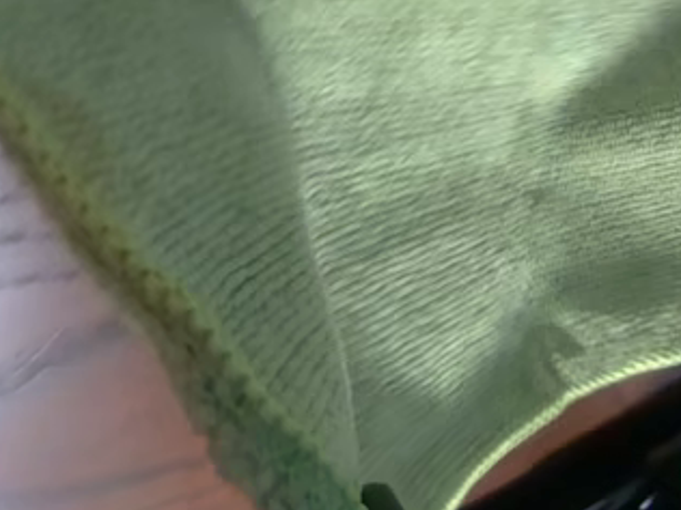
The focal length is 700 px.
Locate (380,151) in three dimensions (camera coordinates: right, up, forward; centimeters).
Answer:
(0.9, 2.2, 15.3)

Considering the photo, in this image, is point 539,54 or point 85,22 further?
point 539,54

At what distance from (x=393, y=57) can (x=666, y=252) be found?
10.0 cm

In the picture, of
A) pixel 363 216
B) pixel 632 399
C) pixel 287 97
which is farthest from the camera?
pixel 632 399

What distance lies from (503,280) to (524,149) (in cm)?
3.4

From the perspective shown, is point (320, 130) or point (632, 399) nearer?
point (320, 130)

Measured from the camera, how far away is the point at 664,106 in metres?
0.182

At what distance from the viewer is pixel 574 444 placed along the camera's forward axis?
1.232 feet

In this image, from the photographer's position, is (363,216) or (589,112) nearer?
(363,216)

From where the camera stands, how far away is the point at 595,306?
0.634 ft

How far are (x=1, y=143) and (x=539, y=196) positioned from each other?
0.128m

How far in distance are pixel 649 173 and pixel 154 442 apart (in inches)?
5.89

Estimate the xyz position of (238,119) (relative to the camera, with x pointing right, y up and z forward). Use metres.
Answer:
(-0.017, 0.023, 0.120)

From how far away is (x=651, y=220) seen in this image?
19.0 centimetres

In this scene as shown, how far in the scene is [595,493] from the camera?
1.196 feet

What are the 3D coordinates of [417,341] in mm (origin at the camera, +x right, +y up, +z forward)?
(19, -21, 170)

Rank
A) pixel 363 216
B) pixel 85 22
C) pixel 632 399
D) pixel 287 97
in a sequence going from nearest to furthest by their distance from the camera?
pixel 85 22, pixel 287 97, pixel 363 216, pixel 632 399

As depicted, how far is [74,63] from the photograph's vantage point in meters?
0.102

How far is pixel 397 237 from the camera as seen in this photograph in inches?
6.41

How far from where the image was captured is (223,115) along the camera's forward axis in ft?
0.385

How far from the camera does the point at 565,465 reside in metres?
0.376

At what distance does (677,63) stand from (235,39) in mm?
122

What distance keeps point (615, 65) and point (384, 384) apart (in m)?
0.099
